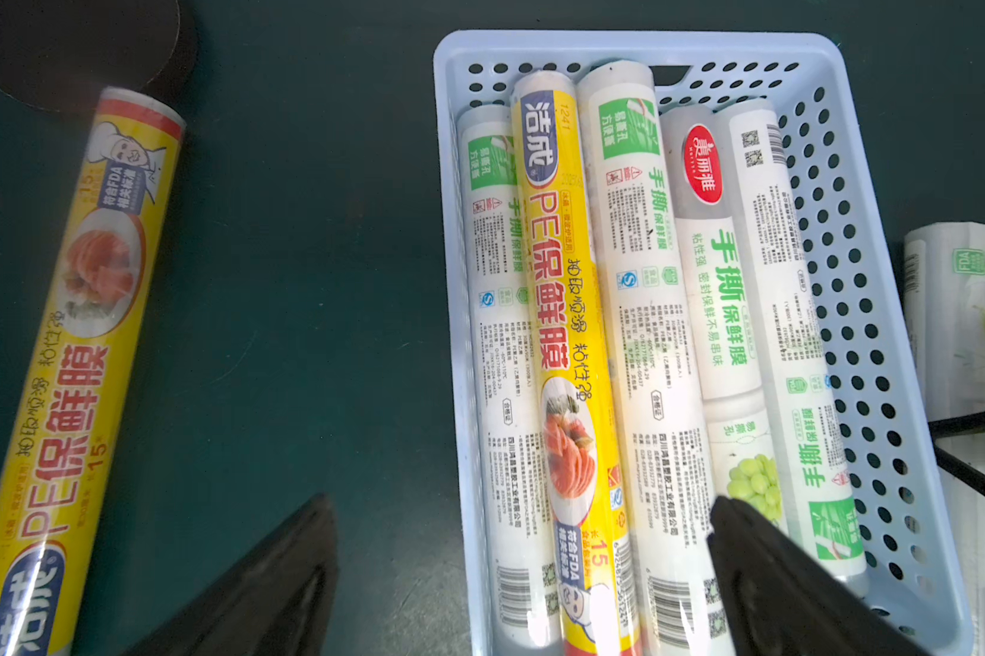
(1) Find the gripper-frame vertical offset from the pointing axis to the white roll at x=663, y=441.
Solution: down: 5.9 cm
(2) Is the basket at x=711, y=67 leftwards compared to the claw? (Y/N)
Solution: N
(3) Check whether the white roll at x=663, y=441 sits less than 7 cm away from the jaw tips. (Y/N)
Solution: N
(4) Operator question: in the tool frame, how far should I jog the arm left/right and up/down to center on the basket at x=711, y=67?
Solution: right: 11.3 cm, up: 9.6 cm
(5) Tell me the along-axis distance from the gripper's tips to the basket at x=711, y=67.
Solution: ~22.1 cm
